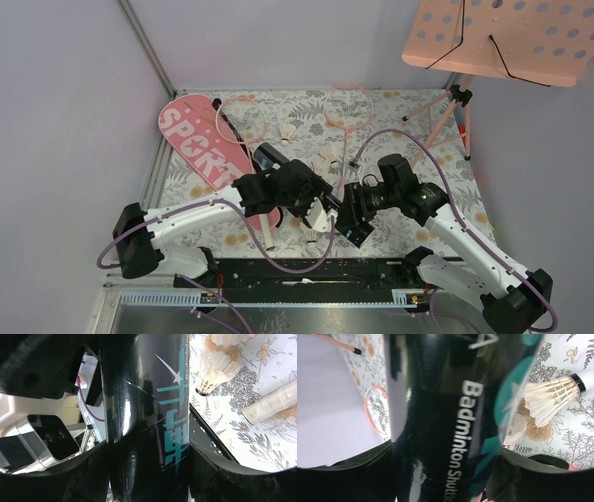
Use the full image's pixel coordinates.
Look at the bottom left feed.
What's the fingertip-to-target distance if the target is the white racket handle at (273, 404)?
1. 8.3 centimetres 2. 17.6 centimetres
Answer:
2
